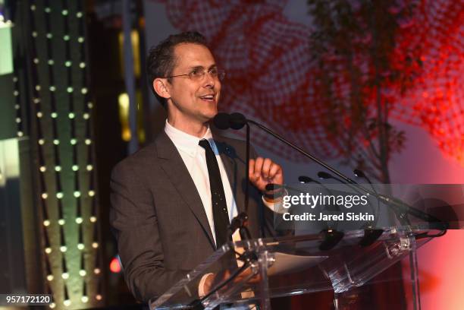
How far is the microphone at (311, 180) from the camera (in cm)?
623.7
